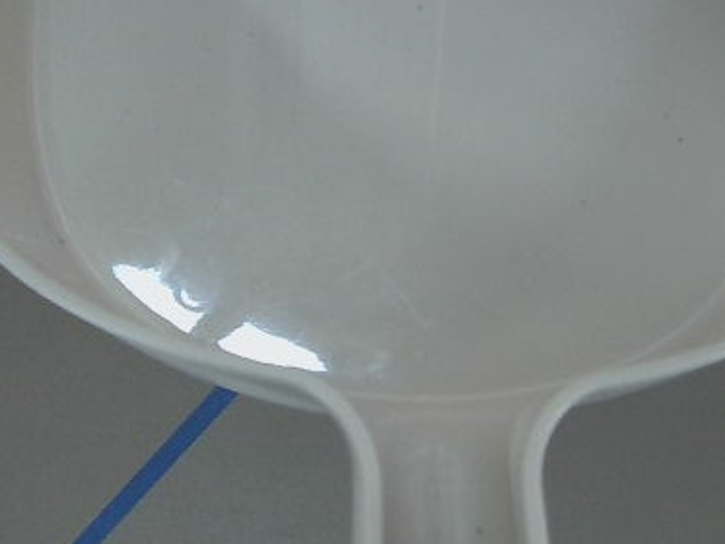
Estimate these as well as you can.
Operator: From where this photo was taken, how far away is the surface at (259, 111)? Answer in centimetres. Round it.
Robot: roughly 23 cm
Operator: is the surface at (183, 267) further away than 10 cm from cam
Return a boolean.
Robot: true
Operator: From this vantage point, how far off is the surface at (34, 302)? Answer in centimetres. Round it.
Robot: roughly 41 cm
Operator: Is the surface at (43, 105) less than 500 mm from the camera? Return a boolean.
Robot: true
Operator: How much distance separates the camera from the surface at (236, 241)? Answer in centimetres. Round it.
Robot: roughly 23 cm
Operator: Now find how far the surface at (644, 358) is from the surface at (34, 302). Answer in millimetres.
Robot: roughly 293 mm
